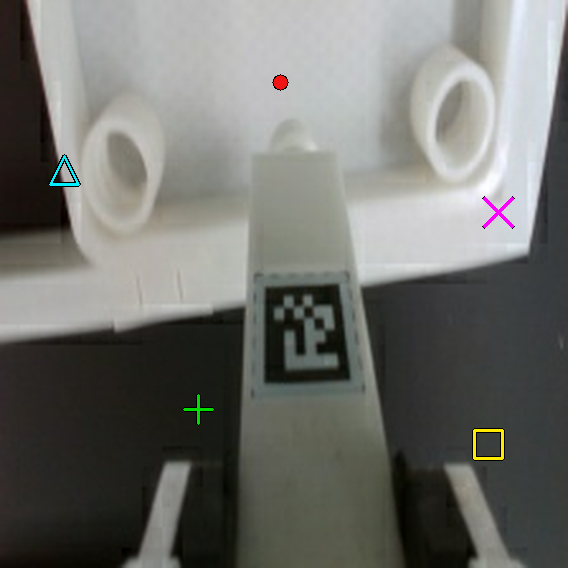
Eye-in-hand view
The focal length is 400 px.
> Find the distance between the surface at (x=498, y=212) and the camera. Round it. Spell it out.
Twenty-one centimetres
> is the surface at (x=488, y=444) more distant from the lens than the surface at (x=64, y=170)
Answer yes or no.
Yes
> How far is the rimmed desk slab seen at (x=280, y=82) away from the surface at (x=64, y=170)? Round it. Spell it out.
Ten centimetres
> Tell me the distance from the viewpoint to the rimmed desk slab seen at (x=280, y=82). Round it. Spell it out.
Twenty-one centimetres
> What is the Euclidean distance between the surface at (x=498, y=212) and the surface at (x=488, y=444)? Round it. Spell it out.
Twelve centimetres
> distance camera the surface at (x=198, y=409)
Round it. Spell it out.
Twenty-six centimetres
